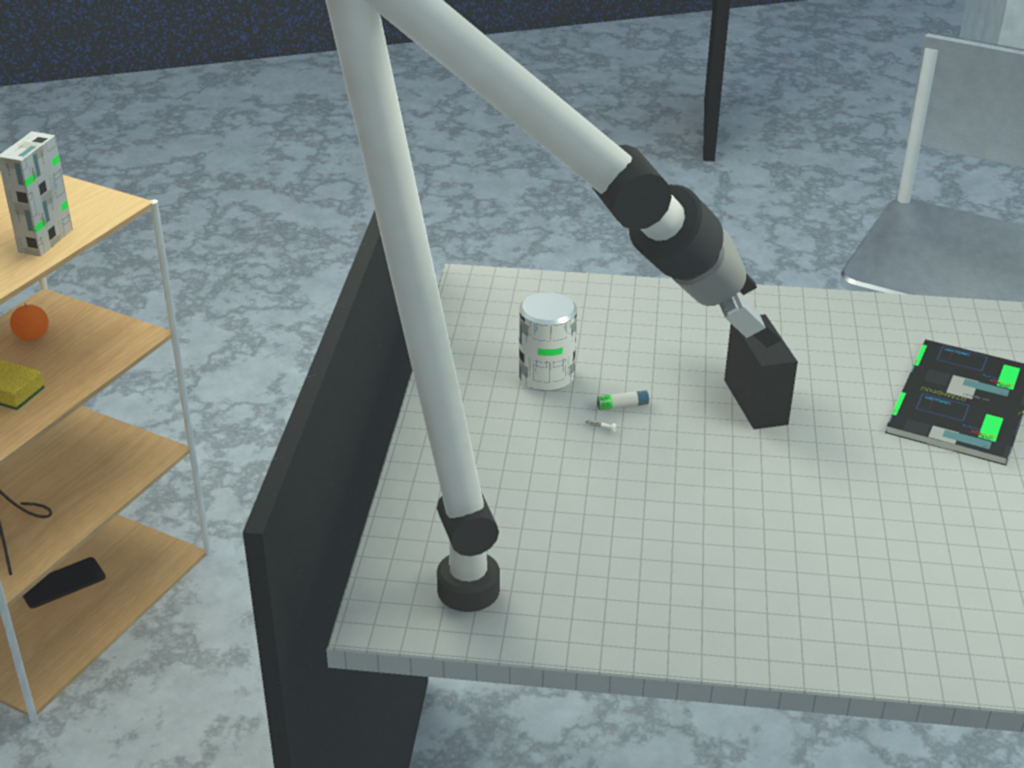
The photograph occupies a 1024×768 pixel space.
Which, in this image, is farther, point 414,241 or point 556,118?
point 414,241

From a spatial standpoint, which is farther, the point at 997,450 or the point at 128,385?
the point at 128,385

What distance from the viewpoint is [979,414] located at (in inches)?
71.34

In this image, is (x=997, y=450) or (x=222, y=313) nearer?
(x=997, y=450)

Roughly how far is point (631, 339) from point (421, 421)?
337 millimetres

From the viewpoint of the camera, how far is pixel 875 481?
67.72 inches

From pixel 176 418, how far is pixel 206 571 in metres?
0.540

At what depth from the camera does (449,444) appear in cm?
141.0

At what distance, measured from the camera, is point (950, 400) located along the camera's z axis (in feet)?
6.024

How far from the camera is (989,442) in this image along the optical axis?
1765 mm

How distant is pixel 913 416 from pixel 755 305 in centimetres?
32.1

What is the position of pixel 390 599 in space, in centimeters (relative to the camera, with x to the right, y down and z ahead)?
(-13.1, 23.2, 155.0)

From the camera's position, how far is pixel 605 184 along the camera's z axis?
46.65 inches

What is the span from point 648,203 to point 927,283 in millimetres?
1918

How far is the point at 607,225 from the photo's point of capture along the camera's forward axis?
160.85 inches

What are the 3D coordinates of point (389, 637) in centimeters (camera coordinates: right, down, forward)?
(-12.8, 26.5, 150.3)

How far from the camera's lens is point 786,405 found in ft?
5.873
